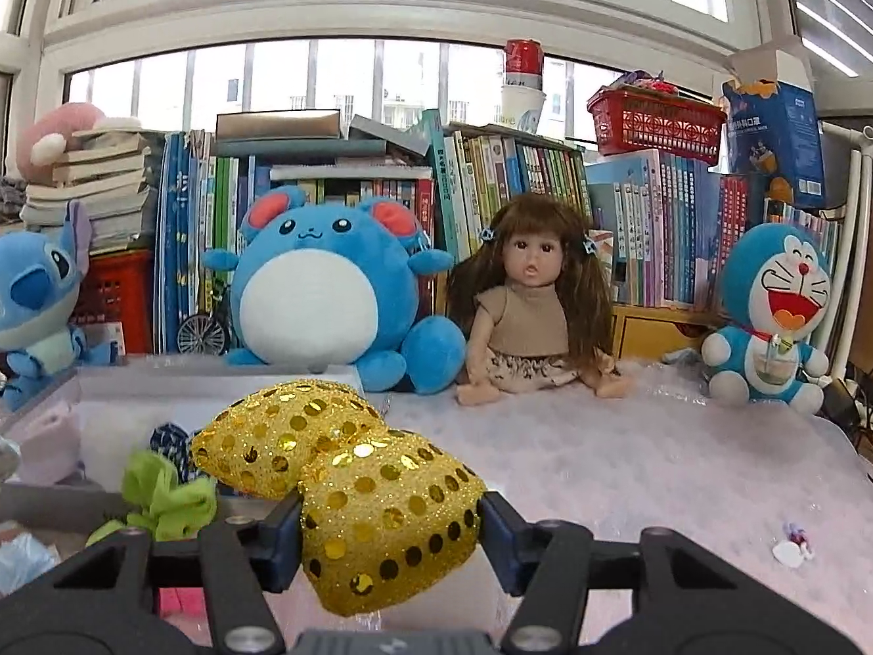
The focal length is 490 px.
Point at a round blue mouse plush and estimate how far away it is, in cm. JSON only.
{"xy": [322, 292], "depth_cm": 45.9}
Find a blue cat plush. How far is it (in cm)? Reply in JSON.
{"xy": [772, 318], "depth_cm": 45.6}
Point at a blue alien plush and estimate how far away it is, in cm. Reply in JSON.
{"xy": [23, 298], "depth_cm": 38.3}
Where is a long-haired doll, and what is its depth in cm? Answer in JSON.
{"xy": [536, 305], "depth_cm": 52.3}
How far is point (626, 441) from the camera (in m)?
0.41
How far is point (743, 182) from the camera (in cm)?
57.0
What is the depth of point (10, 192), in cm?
53.4
